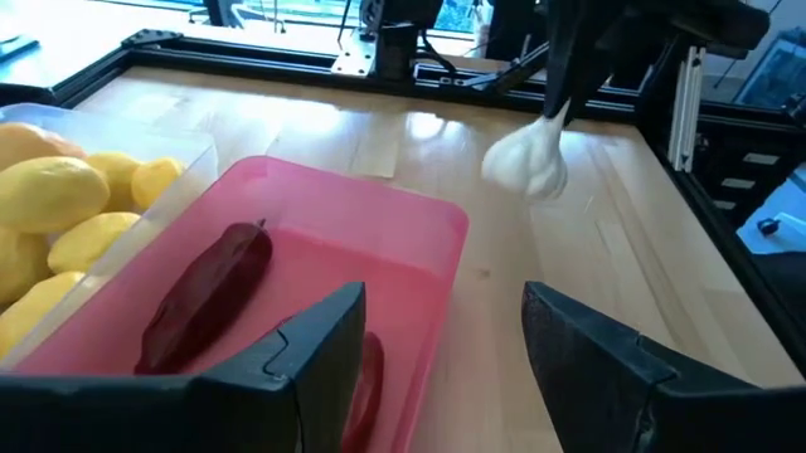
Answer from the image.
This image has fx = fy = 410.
**Do you know how far the fingertips are from the pink-red plastic tray at 364,252? Tell me briefly.**
About 24.1 cm.

